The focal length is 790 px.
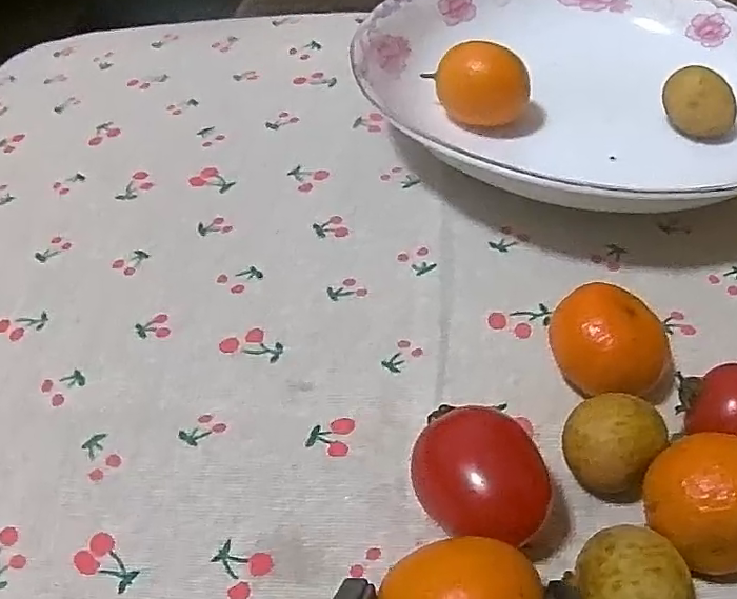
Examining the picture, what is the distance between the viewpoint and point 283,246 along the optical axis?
264mm

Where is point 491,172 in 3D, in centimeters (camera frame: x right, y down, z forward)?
(3.6, -3.9, 23.5)

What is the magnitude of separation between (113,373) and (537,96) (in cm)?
19.7

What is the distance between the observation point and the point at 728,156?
277 mm

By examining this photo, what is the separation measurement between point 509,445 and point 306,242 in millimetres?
118

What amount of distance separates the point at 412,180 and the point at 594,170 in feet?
0.217

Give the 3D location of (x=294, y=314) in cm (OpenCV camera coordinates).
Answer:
(-2.3, 0.4, 24.1)

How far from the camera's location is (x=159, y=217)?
280mm

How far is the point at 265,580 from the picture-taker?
0.593 feet

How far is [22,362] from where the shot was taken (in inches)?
9.16

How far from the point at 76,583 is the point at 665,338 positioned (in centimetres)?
17.1

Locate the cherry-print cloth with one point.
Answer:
(44, 342)

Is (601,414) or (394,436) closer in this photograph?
(601,414)

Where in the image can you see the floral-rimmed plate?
(676,179)

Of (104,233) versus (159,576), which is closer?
(159,576)

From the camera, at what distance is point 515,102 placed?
0.284 metres

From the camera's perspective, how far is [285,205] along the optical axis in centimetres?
28.0

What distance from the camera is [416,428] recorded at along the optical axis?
209mm

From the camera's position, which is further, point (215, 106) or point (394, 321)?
point (215, 106)
